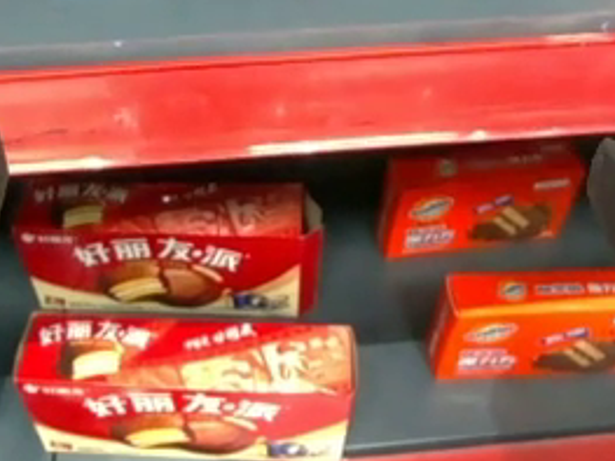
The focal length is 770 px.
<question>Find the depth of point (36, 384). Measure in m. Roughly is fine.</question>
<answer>0.50 m</answer>
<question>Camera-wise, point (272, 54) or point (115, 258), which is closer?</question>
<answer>point (272, 54)</answer>
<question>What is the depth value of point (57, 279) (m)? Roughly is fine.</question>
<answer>0.62 m</answer>
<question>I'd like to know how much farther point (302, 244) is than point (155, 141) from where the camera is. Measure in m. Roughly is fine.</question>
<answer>0.31 m</answer>
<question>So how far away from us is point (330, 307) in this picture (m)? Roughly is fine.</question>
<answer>0.67 m</answer>
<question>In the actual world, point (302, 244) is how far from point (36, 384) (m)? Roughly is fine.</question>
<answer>0.22 m</answer>
